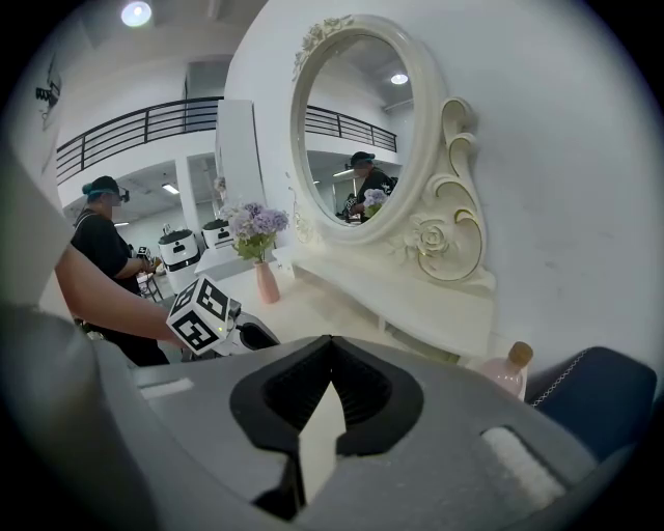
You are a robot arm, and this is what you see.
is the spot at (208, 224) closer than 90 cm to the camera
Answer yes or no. no
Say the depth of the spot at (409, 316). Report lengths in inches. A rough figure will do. roughly 9 in
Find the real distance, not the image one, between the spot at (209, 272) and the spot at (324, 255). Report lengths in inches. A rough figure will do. roughly 35 in
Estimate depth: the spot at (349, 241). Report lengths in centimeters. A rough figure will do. roughly 43 cm
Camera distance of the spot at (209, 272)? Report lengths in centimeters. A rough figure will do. roughly 90 cm
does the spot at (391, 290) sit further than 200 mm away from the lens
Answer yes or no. yes
